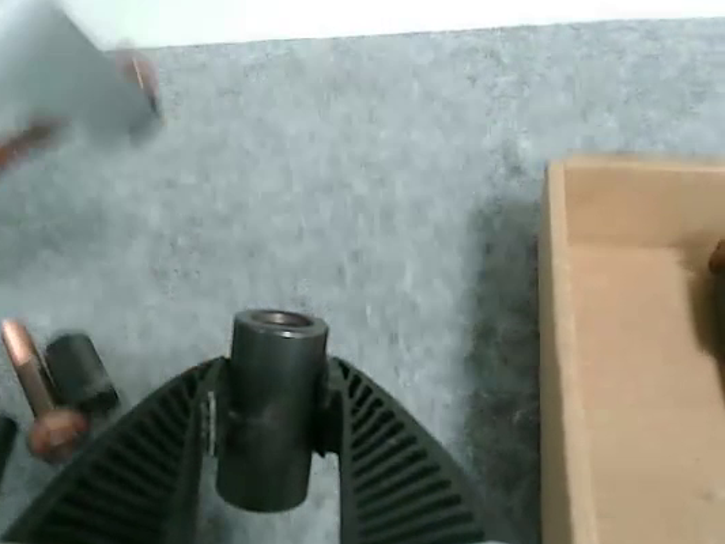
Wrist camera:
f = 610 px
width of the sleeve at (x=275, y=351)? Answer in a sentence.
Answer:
I'd put it at 0.7 inches.
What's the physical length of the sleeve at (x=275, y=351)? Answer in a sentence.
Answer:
I'd say 1.6 inches.
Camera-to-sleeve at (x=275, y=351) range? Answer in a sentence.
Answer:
I'd say 4.6 inches.
